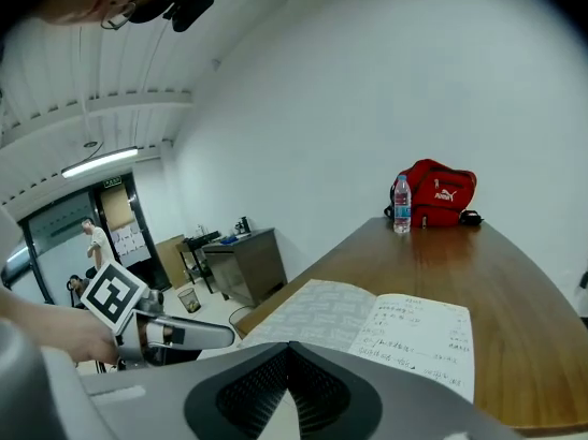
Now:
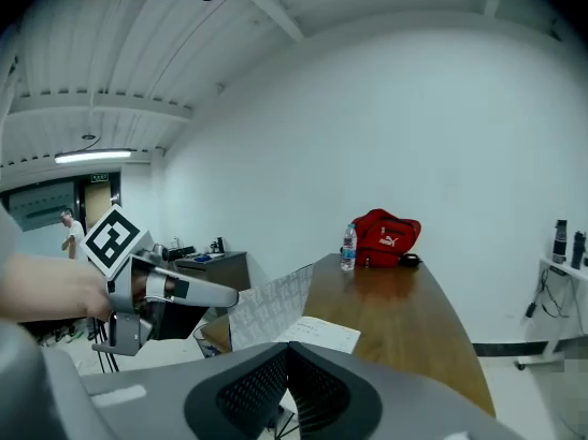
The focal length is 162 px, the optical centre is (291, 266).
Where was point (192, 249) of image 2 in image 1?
[217, 233]
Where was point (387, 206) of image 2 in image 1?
[433, 156]
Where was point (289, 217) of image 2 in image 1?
[318, 182]
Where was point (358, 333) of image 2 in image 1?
[465, 313]
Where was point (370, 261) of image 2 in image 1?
[427, 220]
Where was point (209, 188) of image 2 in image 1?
[224, 167]
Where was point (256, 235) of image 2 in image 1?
[282, 208]
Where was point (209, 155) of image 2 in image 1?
[218, 133]
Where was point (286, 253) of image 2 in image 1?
[319, 224]
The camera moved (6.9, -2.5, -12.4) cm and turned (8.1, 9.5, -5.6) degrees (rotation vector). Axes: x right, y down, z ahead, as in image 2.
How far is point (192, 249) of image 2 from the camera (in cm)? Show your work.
Same point in image 1: (217, 233)
Lens distortion: too large to triangulate
Depth by eye ≈ 221.2 cm
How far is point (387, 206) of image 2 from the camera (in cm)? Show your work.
Same point in image 1: (433, 156)
Lens distortion: too large to triangulate
Depth by eye ≈ 85.3 cm
